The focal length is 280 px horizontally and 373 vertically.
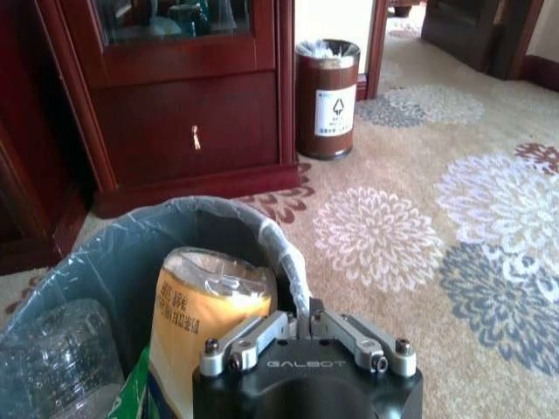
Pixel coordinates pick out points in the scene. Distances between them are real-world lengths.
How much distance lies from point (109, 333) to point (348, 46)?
37.93 inches

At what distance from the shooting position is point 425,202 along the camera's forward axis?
0.83 meters

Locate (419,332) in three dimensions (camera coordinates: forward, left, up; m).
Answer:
(0.563, -0.273, -0.175)

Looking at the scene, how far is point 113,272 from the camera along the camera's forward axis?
241 millimetres

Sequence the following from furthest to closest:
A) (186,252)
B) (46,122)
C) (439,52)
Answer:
1. (439,52)
2. (46,122)
3. (186,252)

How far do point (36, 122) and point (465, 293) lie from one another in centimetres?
102.5

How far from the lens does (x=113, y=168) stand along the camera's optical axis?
0.78 m

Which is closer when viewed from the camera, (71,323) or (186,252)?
(186,252)

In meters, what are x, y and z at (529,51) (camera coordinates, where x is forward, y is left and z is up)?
(1.495, -1.305, 0.649)

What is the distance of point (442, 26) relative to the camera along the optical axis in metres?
1.97

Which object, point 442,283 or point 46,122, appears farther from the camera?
point 46,122

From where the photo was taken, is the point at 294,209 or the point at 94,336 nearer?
the point at 94,336

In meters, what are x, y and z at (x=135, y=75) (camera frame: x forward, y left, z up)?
(0.687, 0.358, 0.255)

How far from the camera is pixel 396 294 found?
623 mm

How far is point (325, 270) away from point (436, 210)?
1.245ft

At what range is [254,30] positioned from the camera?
0.70 meters

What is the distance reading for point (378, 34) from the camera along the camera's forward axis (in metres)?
1.28

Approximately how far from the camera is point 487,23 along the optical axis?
1.58 meters

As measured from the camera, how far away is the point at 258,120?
0.81 metres

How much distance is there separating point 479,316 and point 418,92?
110.2 centimetres

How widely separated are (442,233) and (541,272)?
0.21m

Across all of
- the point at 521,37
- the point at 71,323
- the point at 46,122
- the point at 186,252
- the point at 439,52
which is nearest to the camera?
the point at 186,252

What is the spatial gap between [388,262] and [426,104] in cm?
91.0
